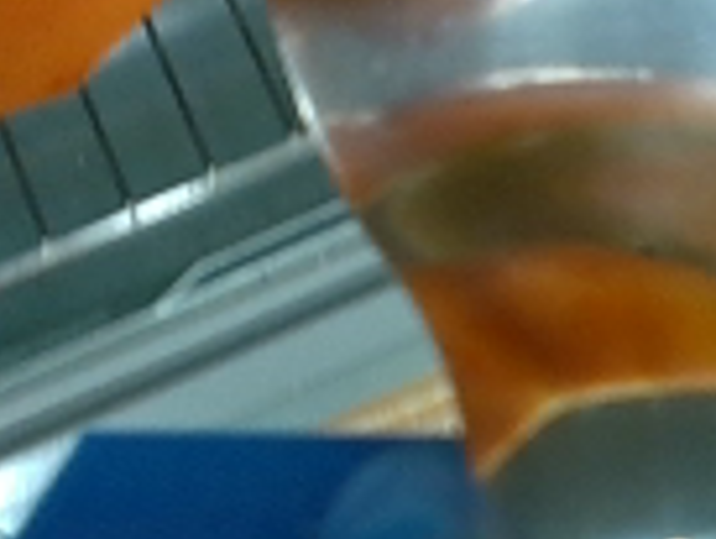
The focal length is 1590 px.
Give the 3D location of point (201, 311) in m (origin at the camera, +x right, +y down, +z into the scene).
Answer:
(-0.036, 0.010, 0.367)

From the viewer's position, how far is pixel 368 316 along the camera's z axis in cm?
37.5

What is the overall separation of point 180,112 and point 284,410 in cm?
7.9

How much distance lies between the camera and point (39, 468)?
375 millimetres

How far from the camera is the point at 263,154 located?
326mm

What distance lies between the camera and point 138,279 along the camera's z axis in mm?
369

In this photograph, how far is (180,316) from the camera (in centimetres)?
36.7

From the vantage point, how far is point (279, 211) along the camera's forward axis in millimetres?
368

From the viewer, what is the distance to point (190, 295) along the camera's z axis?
0.367m

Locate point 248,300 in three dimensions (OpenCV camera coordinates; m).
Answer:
(-0.025, 0.007, 0.368)

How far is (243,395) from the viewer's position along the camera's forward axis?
374 mm

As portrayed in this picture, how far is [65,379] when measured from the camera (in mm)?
367

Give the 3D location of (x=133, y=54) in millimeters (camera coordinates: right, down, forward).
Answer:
(-46, -44, 339)
